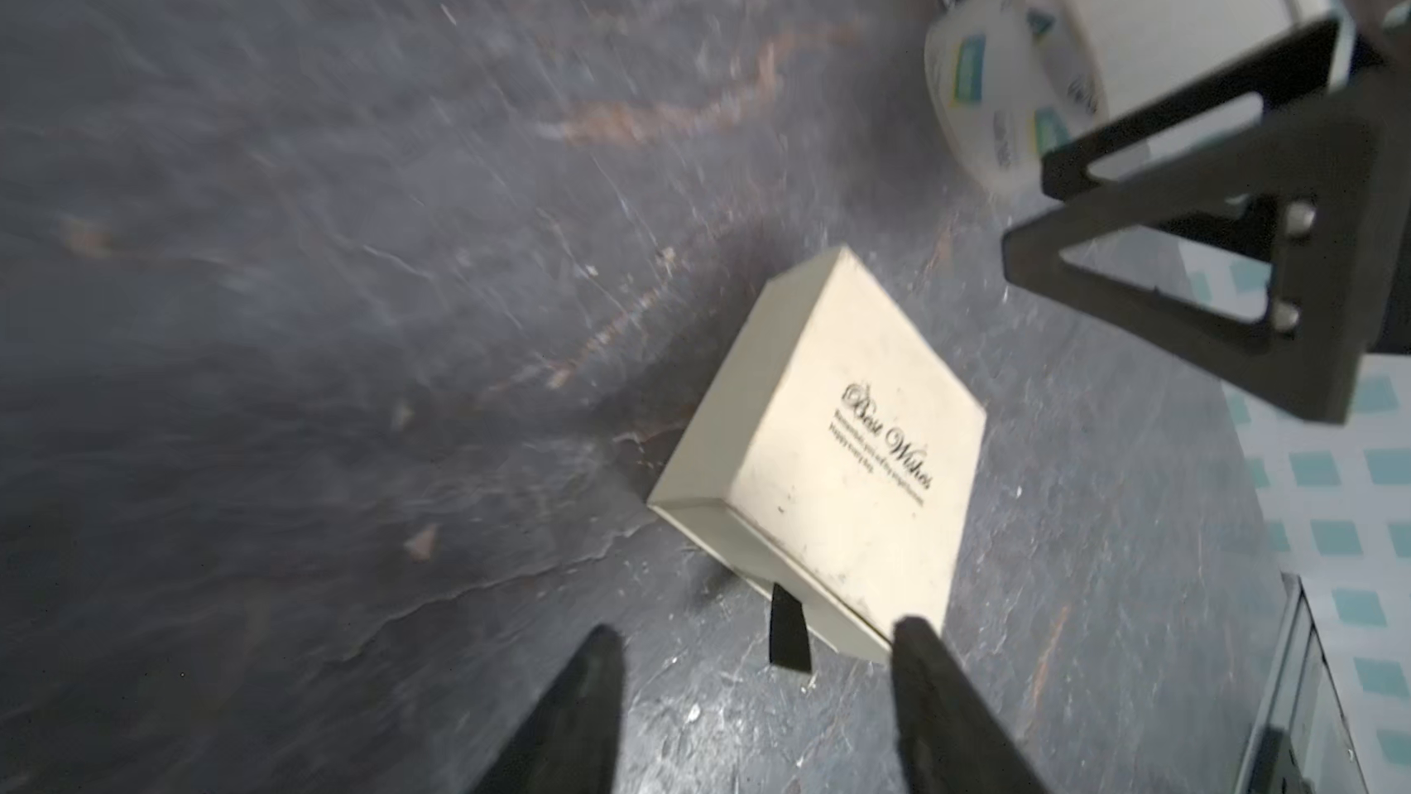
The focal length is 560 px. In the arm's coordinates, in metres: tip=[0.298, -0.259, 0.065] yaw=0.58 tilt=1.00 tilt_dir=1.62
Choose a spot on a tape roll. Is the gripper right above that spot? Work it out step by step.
Tape roll: pixel (1010, 84)
Spot straight below the gripper: (623, 629)
Gap right in the image ≈ 0.163 m
Gap up in the image ≈ 0.214 m
Image right, in the arm's axes = (cos(yaw), sin(yaw)) = (cos(0.58), sin(0.58)) = (0.836, 0.548)
Image up, in the arm's axes = (-sin(yaw), cos(yaw)) = (-0.548, 0.836)
Move = gap right × image right + gap up × image up = 0.163 × (0.836, 0.548) + 0.214 × (-0.548, 0.836) = (0.019, 0.268) m
Target = tip + move = (0.298, -0.259) + (0.019, 0.268) = (0.317, 0.009) m
Length of the move = √(0.019² + 0.268²) = 0.269 m
Lined up (within 0.02 m)? 0.269 ≥ 0.02, so no
